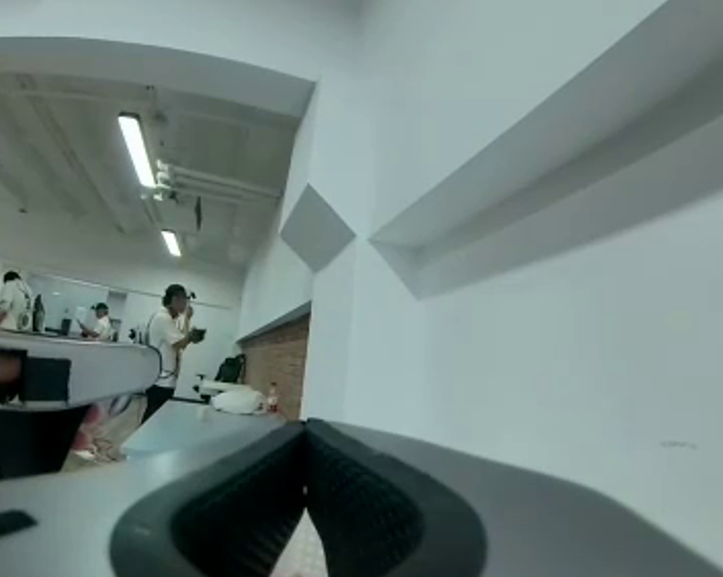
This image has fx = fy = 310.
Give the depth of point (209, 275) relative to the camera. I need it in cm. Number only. 517.8
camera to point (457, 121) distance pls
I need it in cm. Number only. 52.7
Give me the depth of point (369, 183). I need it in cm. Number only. 86.8
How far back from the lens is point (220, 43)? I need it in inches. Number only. 34.5
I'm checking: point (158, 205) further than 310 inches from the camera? No
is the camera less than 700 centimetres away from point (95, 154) Yes
